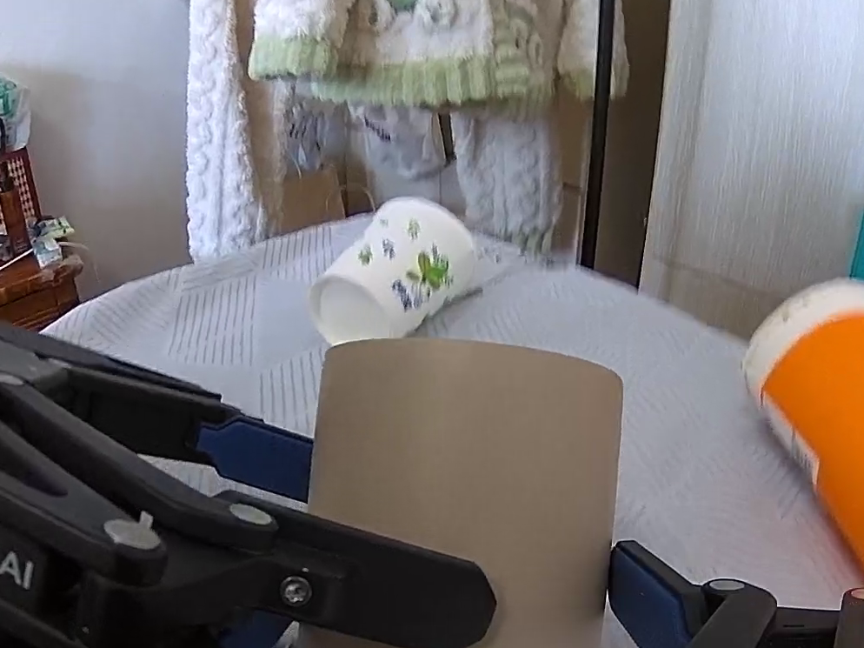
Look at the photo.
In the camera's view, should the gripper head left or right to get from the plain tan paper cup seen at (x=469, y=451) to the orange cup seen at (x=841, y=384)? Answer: right
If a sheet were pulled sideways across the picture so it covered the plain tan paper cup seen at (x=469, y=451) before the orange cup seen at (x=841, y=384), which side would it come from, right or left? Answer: left
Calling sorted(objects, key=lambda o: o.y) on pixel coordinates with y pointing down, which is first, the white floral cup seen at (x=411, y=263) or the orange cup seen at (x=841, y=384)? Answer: the white floral cup
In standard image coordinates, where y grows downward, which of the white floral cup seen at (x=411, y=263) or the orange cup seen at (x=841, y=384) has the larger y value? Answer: the orange cup
